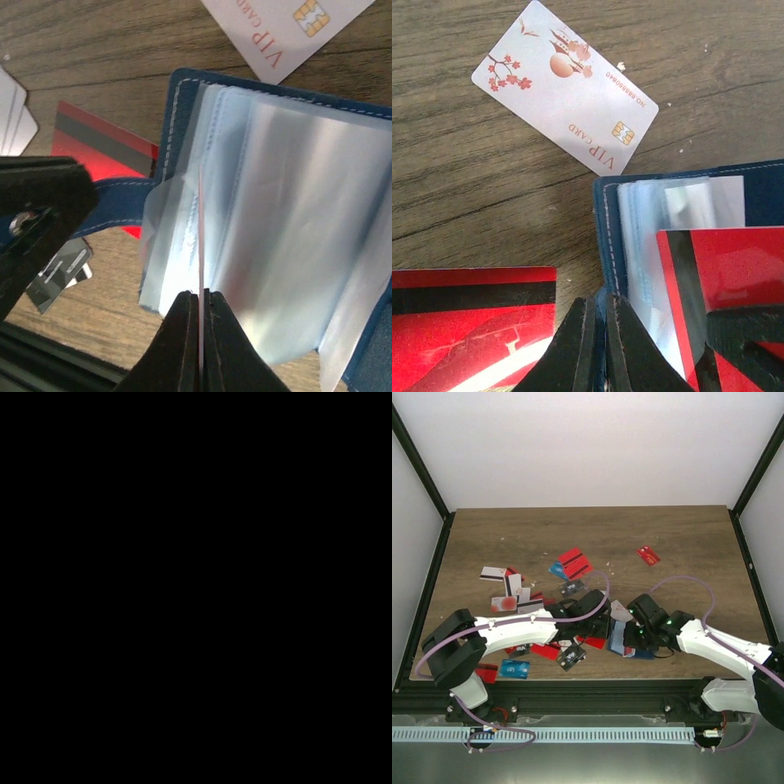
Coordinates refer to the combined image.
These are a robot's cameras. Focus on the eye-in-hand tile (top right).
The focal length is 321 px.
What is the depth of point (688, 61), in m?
0.191
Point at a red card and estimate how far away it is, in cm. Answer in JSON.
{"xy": [450, 319], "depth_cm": 13.7}
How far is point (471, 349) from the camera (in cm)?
14.0
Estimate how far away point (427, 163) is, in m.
0.136
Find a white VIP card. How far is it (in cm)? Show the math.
Location: (564, 98)
Endpoints: (501, 38), (637, 147)
Size in pixels = √((637 - 501)² + (147 - 38)²) = 174 px
Actual size ≈ 8.6 cm
Depth = focal length × actual size / size in pixels = 321 × 8.6 / 174 = 15.9 cm
